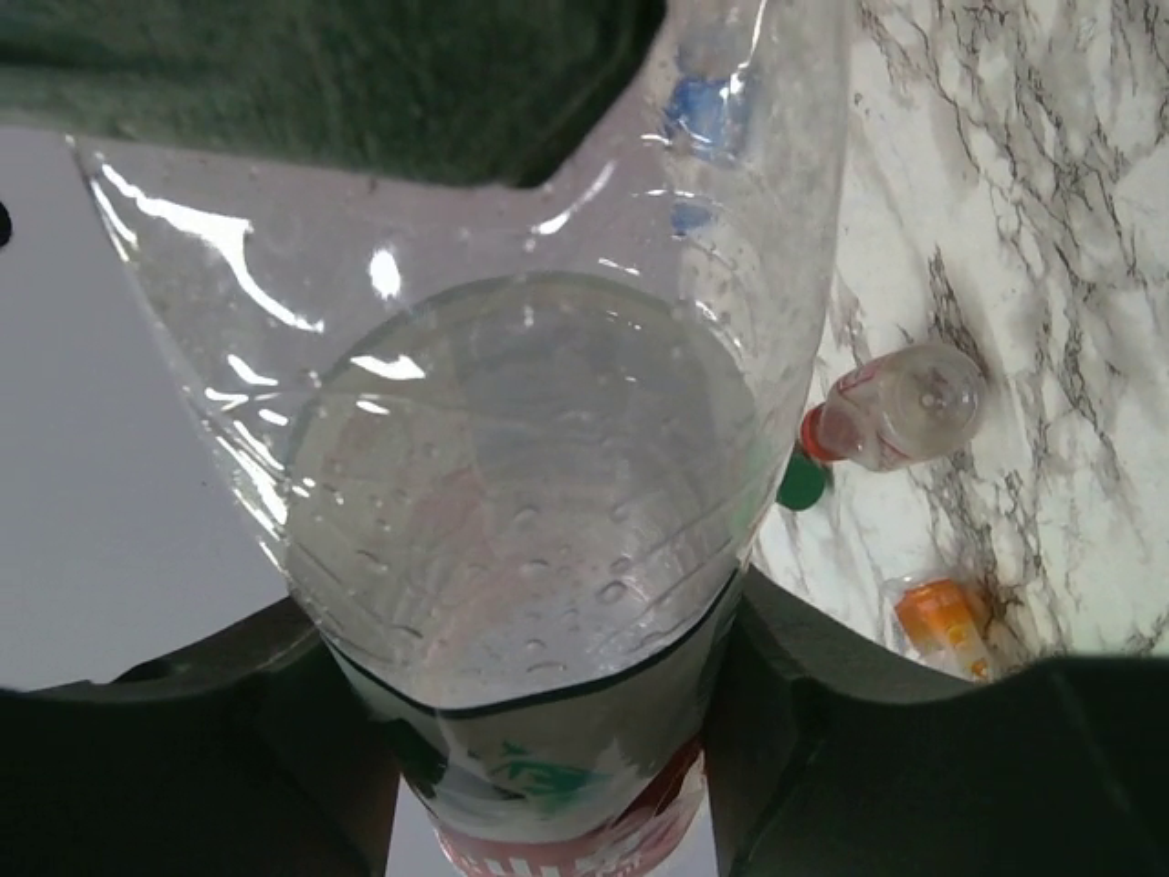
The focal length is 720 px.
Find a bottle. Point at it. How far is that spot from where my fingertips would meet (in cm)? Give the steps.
Where the fingertips would meet: at (558, 538), depth ≈ 14.9 cm
Bottle: at (899, 412), depth ≈ 35.9 cm
Forward = object depth - fingertip depth = 35.9 - 14.9 = 21.0 cm
Right of the fingertips ≈ 16.2 cm
Down from the fingertips ≈ -3.7 cm
Distance = √(forward² + right² + down²) = √(21.0² + 16.2² + (-3.7)²) = 26.8 cm
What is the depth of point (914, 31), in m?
0.352
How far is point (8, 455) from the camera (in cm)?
61.8
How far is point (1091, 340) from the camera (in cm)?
30.0
